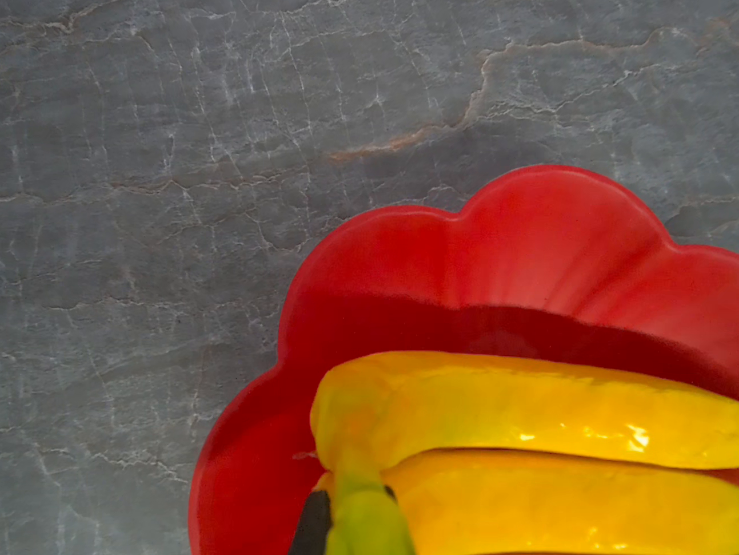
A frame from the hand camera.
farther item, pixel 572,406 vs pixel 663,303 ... pixel 663,303
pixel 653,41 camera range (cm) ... 24.0
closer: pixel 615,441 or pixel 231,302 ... pixel 615,441
